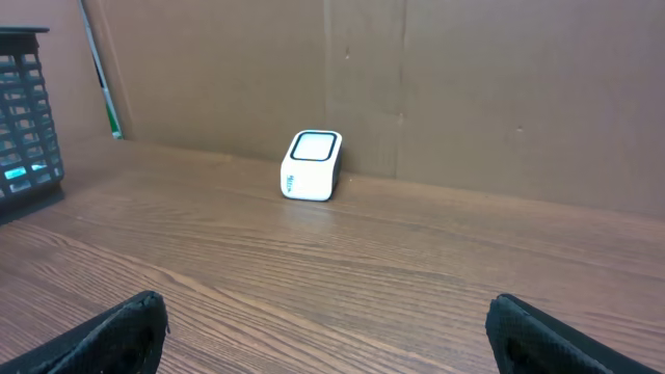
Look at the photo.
1. What's the range from the camera to the surface at 253,48? (in mm) Digits only.
679
2. Of the surface at 184,108 and the surface at 456,144, which one is farther from the camera?
surface at 184,108
3. Who is nearer to the camera, the surface at 316,106 or the surface at 133,255?
surface at 133,255
4. Say the depth of the surface at 324,17. (in mm) Digits only.
594
5. Kindly provide the distance between the surface at 456,144 and the surface at 63,288. (in mm) Digits only.
597
6. I want to know how far the surface at 63,288 is from the camera. (in mm) Digits only.
387
